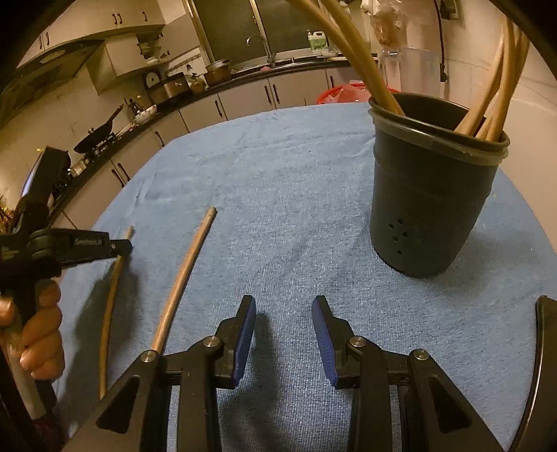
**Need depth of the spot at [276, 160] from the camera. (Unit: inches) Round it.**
10 in

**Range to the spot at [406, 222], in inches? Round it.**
4 in

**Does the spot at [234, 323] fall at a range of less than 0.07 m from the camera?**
no

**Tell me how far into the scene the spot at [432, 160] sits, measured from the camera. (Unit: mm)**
63 mm

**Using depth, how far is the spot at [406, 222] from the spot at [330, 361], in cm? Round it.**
8 cm

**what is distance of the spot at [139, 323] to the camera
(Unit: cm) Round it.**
14 cm

